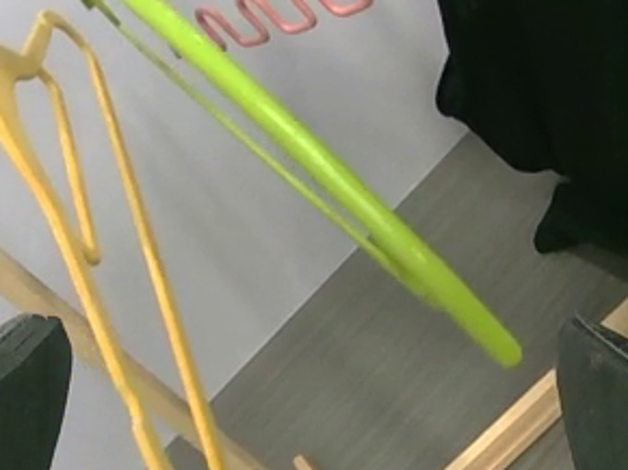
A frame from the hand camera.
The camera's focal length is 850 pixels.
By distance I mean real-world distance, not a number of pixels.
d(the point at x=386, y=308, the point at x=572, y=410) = 72.3 cm
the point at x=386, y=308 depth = 86.3 cm
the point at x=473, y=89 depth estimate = 63.6 cm
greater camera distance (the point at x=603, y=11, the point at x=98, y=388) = the point at x=98, y=388
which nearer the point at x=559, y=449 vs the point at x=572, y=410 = the point at x=572, y=410
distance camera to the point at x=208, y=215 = 82.2 cm
